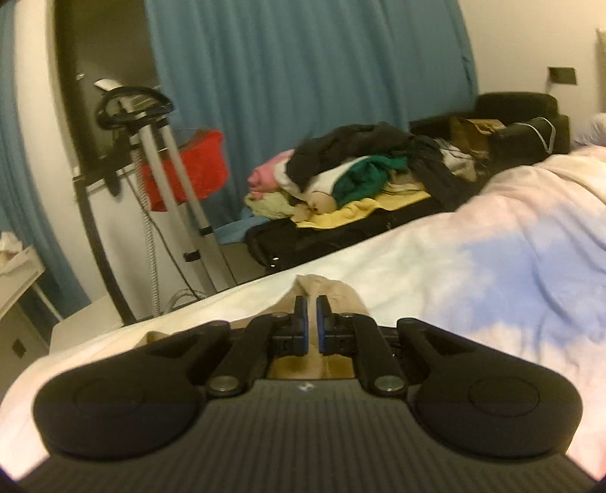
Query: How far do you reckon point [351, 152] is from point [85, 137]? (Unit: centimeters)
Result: approx. 141.6 cm
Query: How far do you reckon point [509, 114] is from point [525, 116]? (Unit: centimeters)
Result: approx. 11.0 cm
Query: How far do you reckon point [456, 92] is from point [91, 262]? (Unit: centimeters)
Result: approx. 233.5 cm
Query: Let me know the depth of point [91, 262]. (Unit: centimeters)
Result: approx. 121.8 cm
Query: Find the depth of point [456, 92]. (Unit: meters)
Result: approx. 1.368 m
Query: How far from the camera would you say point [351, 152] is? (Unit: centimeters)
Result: approx. 91.2 cm
